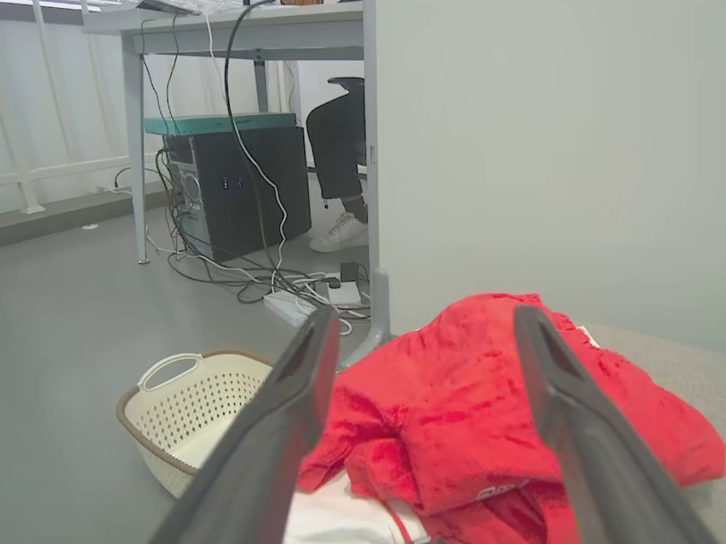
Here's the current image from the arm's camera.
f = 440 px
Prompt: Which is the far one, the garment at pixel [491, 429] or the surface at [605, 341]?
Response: The surface at [605, 341].

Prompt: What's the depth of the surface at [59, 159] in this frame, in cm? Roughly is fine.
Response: 210 cm.

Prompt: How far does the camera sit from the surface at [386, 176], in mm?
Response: 902 mm.

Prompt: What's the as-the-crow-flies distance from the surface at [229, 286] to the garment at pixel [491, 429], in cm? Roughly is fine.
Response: 146 cm.

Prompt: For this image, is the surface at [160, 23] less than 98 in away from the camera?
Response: Yes.

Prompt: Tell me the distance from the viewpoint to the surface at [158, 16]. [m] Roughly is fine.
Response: 1.13 m.

